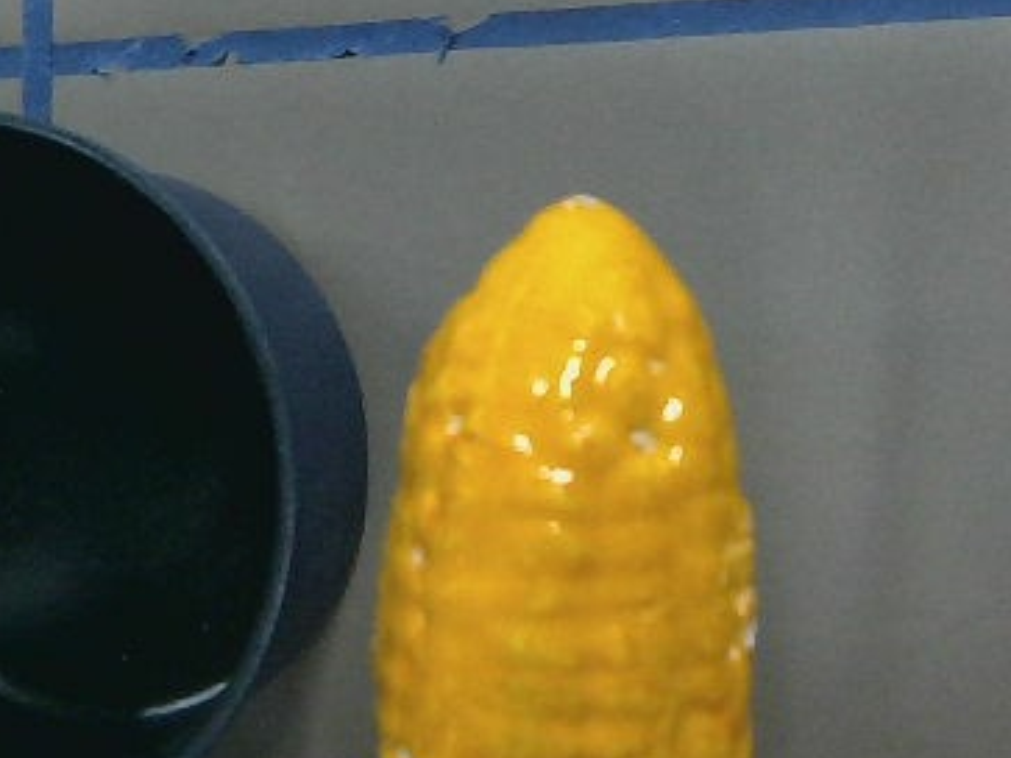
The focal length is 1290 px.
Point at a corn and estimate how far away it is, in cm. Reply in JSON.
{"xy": [566, 586], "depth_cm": 12.6}
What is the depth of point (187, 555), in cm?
37.7
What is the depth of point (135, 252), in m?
0.384
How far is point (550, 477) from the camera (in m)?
0.127
